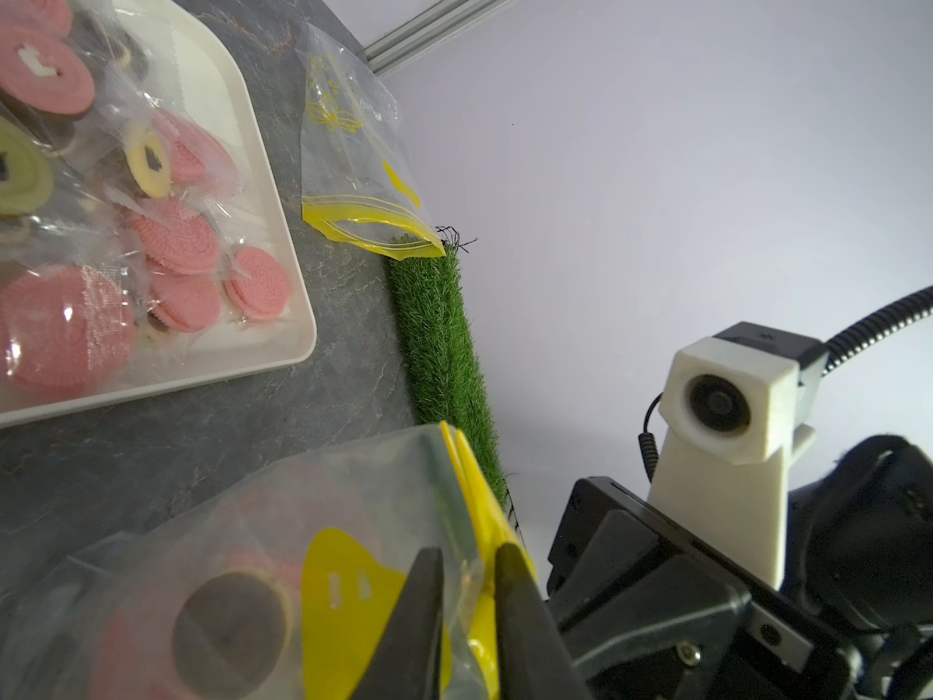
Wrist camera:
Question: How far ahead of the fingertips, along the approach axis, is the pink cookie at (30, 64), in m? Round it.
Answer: 0.11 metres

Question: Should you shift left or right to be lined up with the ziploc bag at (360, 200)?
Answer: left

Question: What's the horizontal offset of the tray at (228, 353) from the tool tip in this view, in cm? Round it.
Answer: 14 centimetres to the left

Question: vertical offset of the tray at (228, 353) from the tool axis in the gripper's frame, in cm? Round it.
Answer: 2 centimetres down

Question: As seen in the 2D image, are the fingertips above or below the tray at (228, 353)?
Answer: below

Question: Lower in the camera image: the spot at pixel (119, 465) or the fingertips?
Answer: the fingertips

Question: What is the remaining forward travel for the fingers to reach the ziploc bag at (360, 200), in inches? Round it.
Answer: 13 inches

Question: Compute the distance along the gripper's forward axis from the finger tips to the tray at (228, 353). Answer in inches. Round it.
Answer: 6 inches

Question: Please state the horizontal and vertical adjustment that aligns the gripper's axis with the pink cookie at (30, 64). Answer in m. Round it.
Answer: 0.15 metres to the left; 0.11 metres up

